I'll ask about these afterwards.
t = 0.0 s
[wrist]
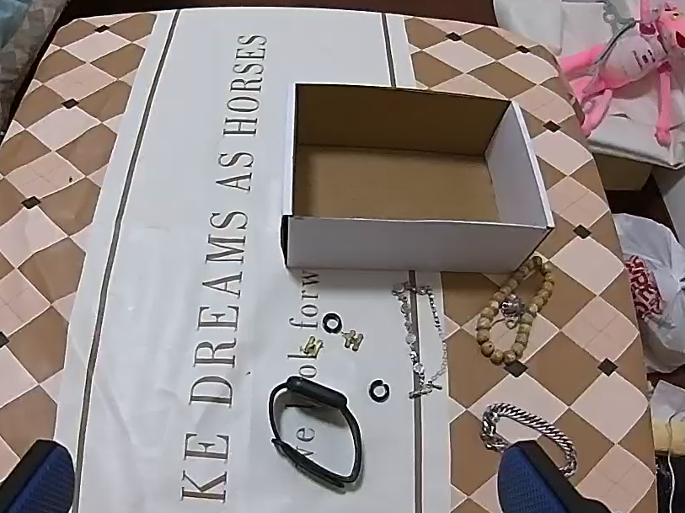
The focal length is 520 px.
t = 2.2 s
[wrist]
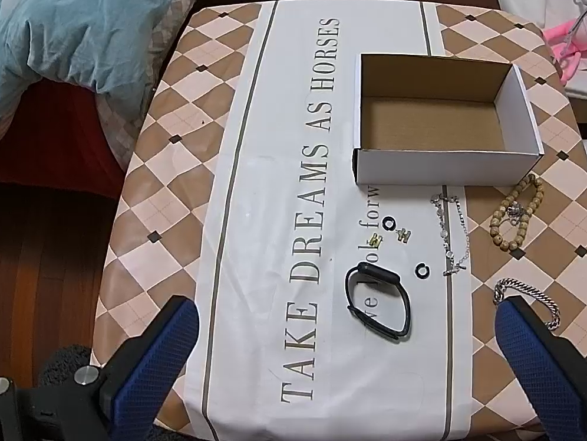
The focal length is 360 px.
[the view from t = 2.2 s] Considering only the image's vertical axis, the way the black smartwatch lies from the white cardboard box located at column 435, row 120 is down.
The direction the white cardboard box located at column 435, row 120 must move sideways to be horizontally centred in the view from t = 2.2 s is left.
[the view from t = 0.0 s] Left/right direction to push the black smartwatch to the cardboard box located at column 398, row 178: right.
